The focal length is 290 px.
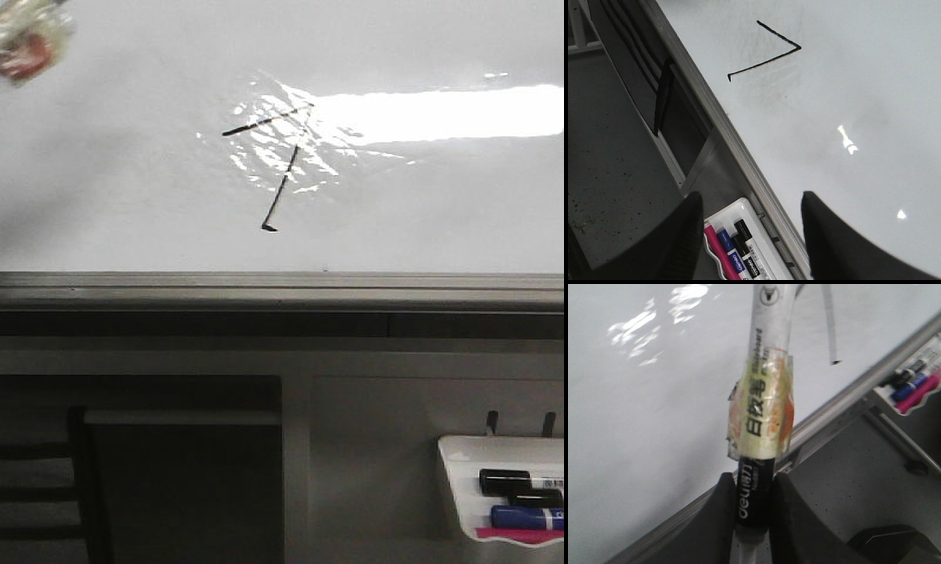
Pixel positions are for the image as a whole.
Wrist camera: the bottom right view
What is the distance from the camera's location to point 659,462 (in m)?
0.20

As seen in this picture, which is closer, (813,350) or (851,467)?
(813,350)

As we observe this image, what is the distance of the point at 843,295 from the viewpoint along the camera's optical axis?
24.0 cm

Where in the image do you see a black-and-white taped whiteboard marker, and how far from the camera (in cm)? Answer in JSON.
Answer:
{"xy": [759, 417], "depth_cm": 10.1}

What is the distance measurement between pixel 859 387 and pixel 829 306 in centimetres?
8.6

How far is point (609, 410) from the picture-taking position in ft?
0.57

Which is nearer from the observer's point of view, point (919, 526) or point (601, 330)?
point (601, 330)

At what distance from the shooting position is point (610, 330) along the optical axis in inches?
6.37

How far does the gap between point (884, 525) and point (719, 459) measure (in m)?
1.01

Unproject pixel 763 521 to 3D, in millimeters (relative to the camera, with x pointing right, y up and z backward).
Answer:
(3, -41, -107)

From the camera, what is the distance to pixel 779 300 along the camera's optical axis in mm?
93

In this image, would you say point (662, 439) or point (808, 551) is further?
point (662, 439)

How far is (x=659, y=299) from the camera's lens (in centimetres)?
17.1

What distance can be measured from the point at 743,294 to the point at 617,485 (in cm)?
15.3

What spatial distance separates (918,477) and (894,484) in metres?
0.10

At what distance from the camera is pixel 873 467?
1130 millimetres

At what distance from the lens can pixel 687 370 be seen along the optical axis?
0.631 feet

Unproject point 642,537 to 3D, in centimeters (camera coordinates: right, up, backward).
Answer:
(-8.2, -9.1, -21.2)
